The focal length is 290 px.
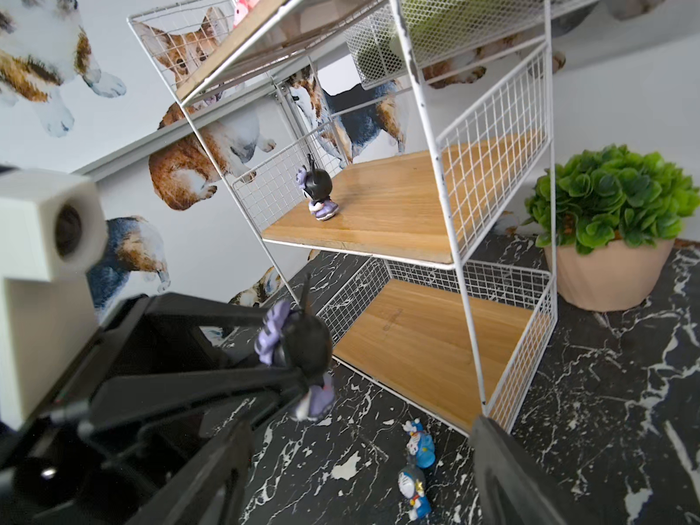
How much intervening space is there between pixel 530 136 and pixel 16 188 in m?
0.328

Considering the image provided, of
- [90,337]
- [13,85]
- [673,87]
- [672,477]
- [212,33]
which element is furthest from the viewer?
[212,33]

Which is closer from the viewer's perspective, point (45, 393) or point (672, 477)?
point (45, 393)

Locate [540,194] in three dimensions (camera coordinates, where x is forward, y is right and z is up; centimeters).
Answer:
(35.7, 23.8, 7.9)

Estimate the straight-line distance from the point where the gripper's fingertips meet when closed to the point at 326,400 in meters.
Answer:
0.048

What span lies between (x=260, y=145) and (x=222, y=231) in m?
0.233

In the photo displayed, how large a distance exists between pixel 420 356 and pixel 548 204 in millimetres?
255

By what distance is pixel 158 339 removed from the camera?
0.482ft

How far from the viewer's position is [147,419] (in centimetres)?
10.9

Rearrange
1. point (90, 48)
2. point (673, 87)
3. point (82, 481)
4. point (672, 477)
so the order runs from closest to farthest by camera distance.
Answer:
point (82, 481)
point (672, 477)
point (673, 87)
point (90, 48)

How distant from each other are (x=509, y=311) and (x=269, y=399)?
1.337 feet

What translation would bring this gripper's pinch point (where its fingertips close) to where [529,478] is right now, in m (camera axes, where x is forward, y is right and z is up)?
(-0.026, 0.039, 0.003)

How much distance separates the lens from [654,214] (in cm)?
27.2

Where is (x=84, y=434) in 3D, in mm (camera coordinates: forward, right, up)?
(100, -87, -53)

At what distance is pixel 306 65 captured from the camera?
688 mm

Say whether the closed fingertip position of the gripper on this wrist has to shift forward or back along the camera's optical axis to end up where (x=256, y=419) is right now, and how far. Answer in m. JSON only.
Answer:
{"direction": "forward", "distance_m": 0.031}

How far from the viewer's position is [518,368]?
13.08 inches

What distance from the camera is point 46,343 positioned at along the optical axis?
0.378 feet

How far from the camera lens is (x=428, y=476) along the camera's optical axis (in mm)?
328

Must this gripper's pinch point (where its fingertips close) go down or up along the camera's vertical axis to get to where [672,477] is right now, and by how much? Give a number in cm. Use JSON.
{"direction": "down", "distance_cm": 12.5}

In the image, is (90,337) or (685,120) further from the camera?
(685,120)

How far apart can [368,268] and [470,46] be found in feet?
1.436

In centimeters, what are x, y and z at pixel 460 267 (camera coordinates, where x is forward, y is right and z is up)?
(18.9, 7.2, -0.3)

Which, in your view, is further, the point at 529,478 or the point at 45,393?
the point at 45,393

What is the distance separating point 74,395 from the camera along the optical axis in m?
0.111

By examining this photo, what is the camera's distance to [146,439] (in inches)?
4.38

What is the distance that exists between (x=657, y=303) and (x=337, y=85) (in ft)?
2.242
